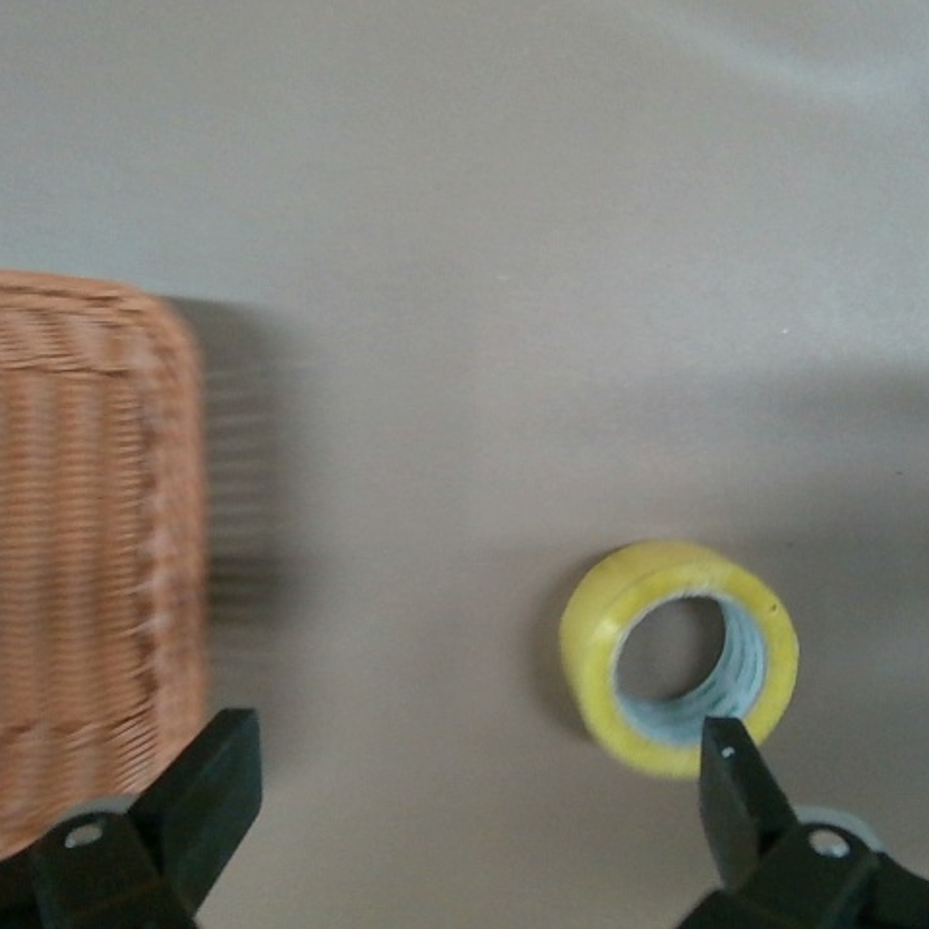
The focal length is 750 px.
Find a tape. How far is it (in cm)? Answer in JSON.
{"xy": [653, 736], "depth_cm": 36.8}
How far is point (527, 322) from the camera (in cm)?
37.5
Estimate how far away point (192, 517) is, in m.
0.298
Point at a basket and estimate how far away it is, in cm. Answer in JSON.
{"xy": [55, 659], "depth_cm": 36.0}
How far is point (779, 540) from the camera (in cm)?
41.1
